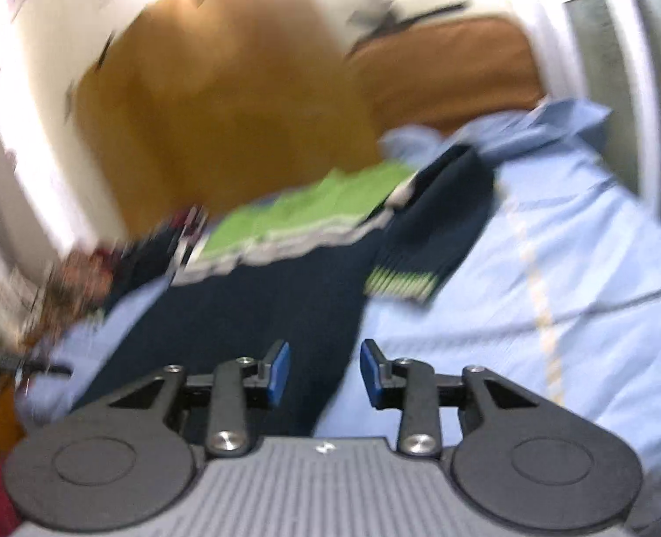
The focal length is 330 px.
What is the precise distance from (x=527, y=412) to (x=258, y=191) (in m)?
0.637

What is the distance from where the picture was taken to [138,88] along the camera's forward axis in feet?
1.909

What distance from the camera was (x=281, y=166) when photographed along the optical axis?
59.9 centimetres

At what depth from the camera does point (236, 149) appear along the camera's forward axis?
60.6 centimetres

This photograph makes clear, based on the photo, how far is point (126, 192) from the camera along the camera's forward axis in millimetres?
725

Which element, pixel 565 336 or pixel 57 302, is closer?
pixel 565 336

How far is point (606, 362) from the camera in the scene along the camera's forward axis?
0.462 ft

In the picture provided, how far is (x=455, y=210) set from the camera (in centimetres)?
30.8

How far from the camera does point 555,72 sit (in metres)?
0.370

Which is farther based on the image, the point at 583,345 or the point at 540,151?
the point at 540,151

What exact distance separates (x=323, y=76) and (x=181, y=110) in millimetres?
319

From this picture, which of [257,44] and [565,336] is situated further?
[257,44]

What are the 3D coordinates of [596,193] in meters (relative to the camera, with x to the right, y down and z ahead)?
(0.281, -0.085, 0.255)

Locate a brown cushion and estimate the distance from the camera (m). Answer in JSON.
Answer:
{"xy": [453, 64], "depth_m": 0.437}

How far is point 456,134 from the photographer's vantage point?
0.481 m

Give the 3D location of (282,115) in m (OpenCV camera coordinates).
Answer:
(-0.088, -0.284, 0.552)

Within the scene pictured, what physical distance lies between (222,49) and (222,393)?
667mm

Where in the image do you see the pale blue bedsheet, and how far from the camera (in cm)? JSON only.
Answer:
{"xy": [549, 261], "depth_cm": 22.8}

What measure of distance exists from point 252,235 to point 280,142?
0.201m
